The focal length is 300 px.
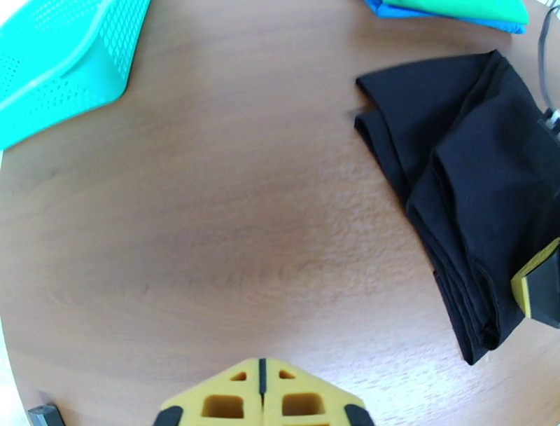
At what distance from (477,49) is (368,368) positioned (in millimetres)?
341

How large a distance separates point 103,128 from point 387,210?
0.270 m

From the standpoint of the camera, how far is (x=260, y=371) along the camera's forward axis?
7.7 cm

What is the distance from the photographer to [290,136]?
0.727 ft

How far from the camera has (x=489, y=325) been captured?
16.9 centimetres

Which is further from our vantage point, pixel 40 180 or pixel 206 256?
pixel 40 180

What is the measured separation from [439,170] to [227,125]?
0.558ft

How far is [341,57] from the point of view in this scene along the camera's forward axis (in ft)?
0.752

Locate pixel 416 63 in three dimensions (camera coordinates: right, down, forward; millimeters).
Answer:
(138, -146, 217)

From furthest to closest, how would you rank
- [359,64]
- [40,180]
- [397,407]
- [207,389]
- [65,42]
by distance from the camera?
[65,42], [40,180], [359,64], [397,407], [207,389]

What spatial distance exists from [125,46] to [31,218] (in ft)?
0.703

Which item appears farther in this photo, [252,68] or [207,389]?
[252,68]

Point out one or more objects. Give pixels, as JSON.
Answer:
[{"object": "blue garment", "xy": [389, 9]}]

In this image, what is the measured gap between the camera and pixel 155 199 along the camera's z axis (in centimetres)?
22.8

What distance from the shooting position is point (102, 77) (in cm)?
20.4

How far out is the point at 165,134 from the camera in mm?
237

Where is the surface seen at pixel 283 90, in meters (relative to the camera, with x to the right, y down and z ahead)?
(0.012, -0.109, 0.230)

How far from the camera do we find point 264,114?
22.8cm
